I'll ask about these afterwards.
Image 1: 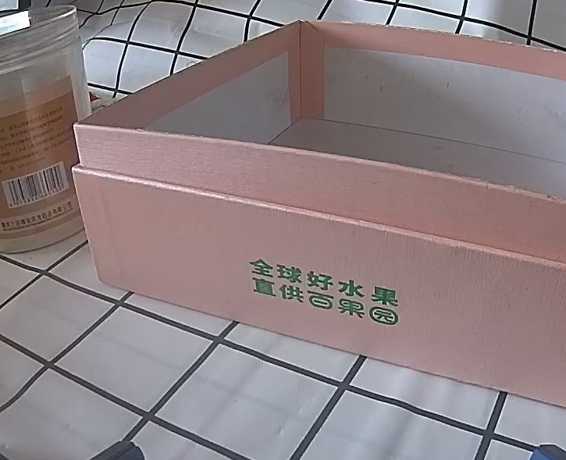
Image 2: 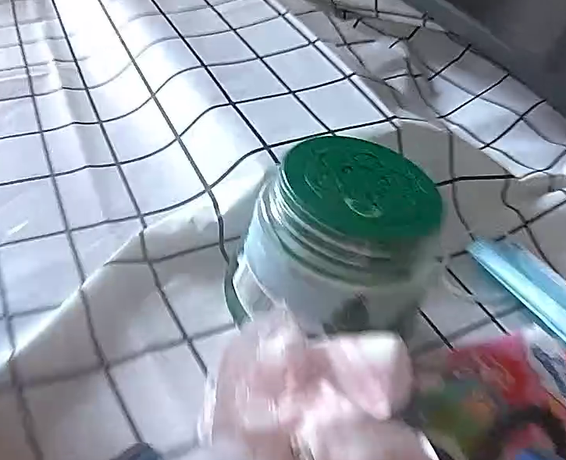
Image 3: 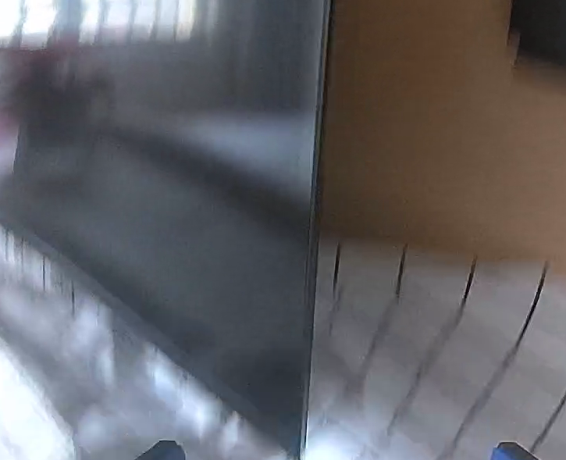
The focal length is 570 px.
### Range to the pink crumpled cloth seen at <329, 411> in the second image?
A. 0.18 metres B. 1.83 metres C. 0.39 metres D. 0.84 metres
A. 0.18 metres

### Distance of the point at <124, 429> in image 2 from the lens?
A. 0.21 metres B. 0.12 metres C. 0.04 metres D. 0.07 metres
A. 0.21 metres

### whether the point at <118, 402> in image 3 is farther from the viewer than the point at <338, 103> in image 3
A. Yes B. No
A. Yes

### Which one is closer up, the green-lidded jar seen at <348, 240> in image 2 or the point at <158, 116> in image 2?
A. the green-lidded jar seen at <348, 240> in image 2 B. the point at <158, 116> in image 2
A. the green-lidded jar seen at <348, 240> in image 2

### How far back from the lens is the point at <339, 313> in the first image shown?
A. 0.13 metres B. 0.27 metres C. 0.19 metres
C. 0.19 metres

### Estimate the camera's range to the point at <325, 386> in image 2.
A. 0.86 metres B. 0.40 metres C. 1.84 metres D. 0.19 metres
D. 0.19 metres

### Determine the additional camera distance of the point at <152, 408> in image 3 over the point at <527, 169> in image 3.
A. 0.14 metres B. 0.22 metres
A. 0.14 metres

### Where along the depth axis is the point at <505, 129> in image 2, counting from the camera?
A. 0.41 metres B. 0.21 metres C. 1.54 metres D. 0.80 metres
A. 0.41 metres

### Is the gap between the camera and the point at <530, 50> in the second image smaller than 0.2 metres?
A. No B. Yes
A. No

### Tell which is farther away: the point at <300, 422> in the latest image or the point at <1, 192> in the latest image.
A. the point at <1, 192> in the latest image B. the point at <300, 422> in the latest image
A. the point at <1, 192> in the latest image

